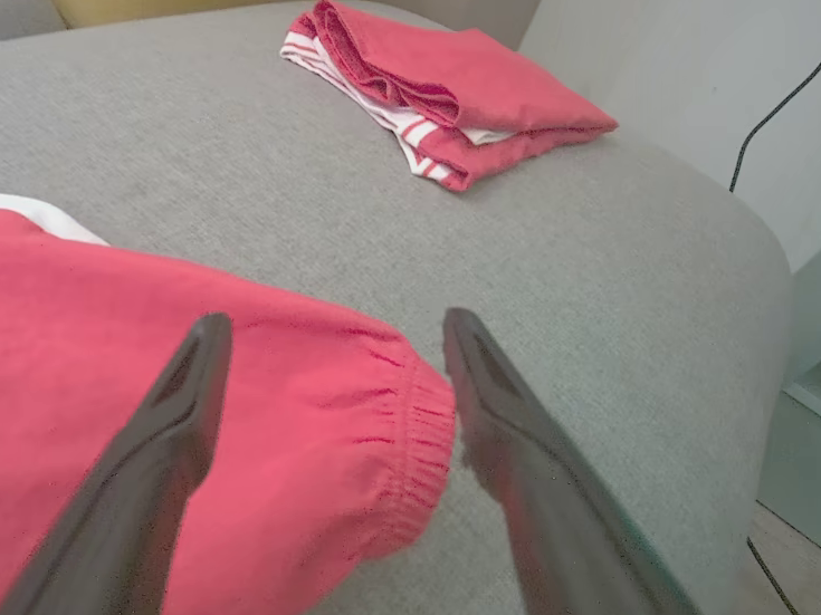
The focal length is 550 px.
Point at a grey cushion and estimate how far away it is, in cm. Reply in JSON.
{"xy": [148, 121], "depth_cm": 28.2}
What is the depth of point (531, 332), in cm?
25.4
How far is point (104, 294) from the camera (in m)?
0.154
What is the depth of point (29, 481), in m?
0.122
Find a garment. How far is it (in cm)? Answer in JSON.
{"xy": [475, 109], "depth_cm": 31.8}
